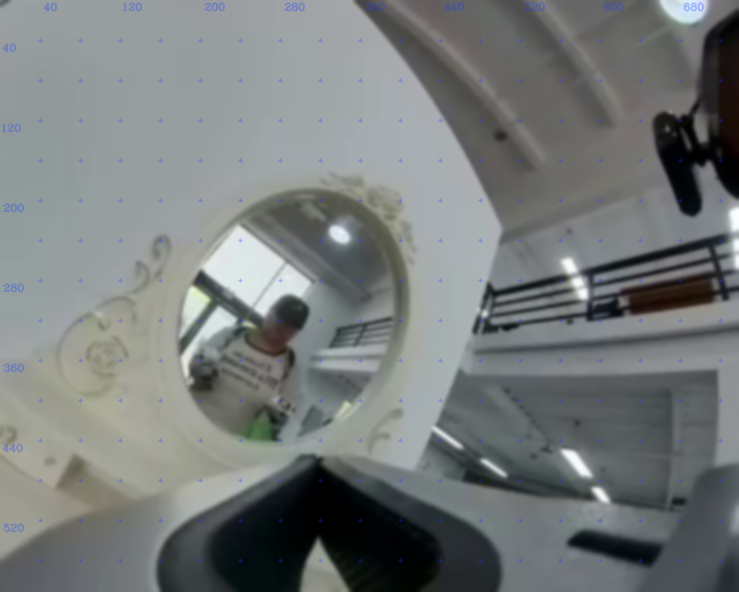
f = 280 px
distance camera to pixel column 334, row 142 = 26.2 inches.
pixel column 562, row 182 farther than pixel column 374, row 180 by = 138.7 inches.
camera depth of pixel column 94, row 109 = 13.5 inches.
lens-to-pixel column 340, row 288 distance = 25.4 inches.
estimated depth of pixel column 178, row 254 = 16.5 inches.
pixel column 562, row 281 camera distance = 128.0 inches.
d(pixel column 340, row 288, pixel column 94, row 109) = 26.0 inches.
